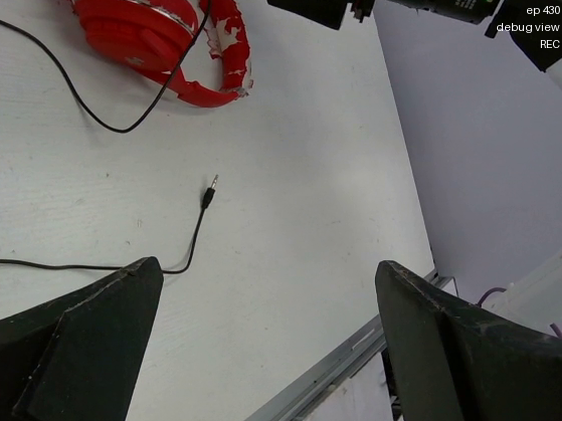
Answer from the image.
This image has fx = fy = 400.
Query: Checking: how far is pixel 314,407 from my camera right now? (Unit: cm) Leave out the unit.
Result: 44.1
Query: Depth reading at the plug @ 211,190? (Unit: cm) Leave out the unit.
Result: 38.4
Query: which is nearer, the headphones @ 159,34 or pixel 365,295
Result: headphones @ 159,34
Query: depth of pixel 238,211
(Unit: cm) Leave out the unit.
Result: 41.5
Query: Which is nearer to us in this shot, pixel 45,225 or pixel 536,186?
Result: pixel 45,225
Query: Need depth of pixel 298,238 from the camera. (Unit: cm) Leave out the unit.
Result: 48.5
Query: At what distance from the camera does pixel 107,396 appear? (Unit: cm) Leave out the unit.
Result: 10.5
